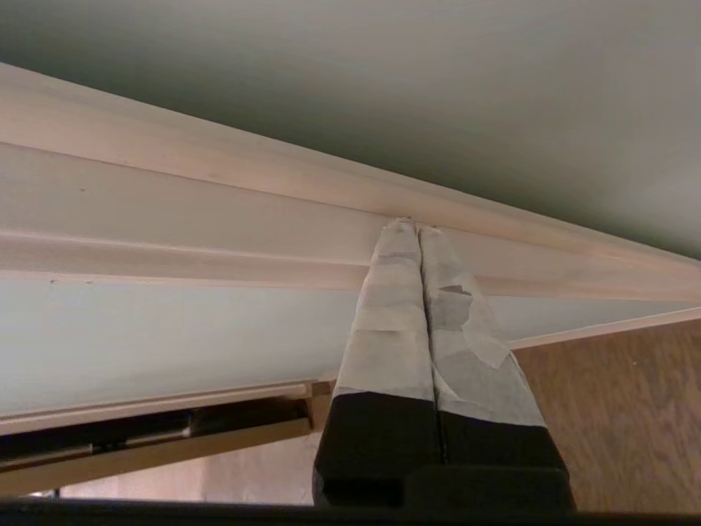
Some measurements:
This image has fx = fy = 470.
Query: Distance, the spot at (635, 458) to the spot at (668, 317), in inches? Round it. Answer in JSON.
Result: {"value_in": 9}
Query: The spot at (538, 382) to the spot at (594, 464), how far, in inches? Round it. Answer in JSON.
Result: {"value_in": 6}
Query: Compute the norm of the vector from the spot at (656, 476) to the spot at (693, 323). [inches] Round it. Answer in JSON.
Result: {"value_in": 9}
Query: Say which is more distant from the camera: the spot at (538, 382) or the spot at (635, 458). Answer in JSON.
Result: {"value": "spot at (538, 382)"}
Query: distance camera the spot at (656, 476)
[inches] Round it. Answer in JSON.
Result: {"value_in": 26}
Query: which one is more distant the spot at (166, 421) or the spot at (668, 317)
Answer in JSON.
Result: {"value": "spot at (166, 421)"}
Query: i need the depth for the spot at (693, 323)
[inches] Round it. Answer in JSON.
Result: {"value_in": 25}
